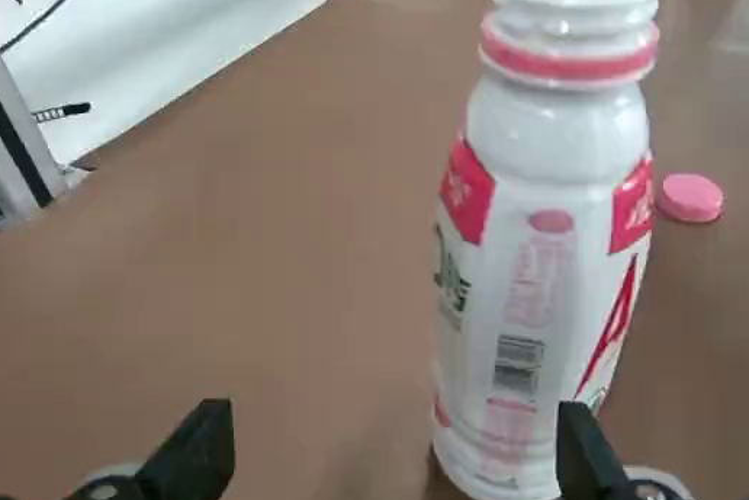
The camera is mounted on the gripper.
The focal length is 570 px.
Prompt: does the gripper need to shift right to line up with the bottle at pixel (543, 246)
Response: Yes.

